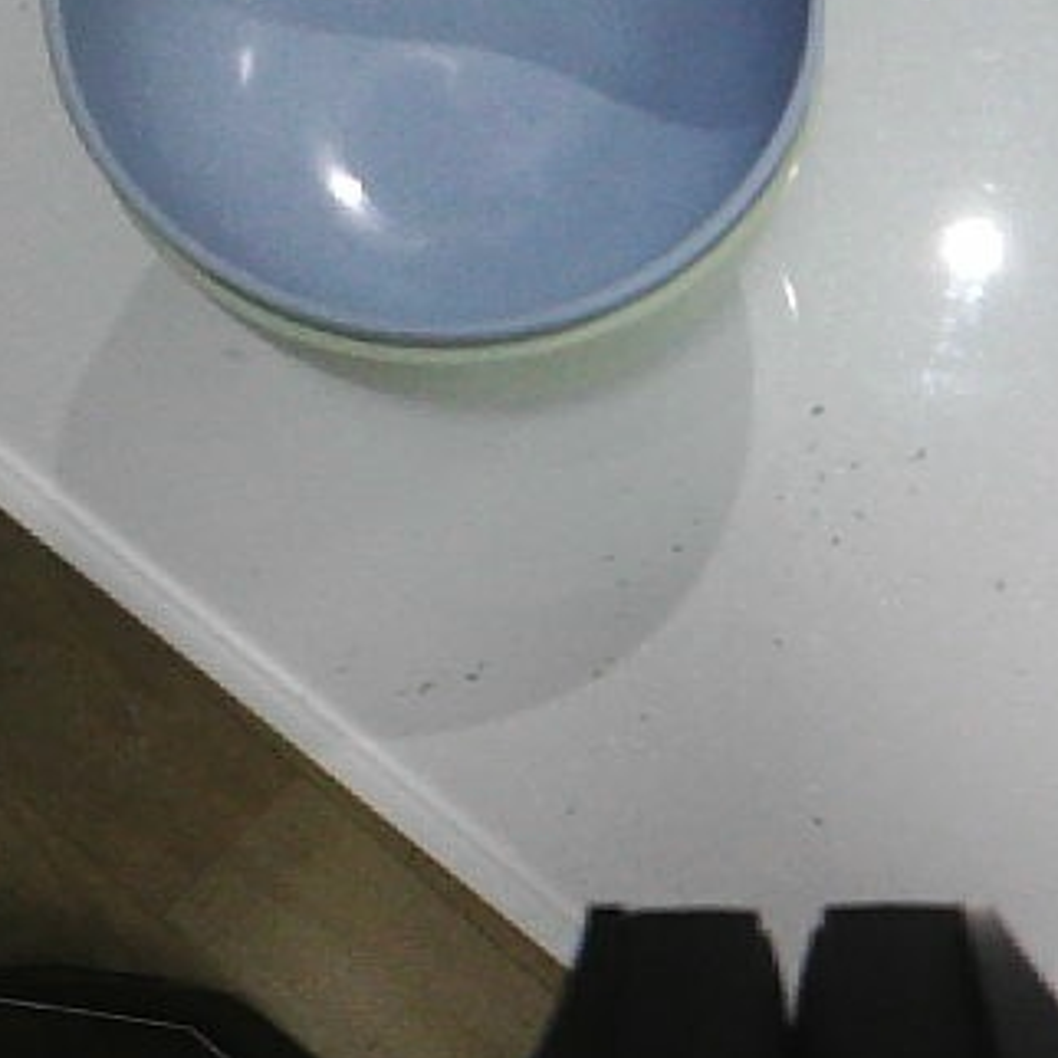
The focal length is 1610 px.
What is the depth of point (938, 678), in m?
0.320
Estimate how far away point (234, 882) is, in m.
1.049
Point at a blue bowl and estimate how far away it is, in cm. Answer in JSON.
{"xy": [428, 57], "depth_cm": 34.1}
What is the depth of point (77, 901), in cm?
104.2
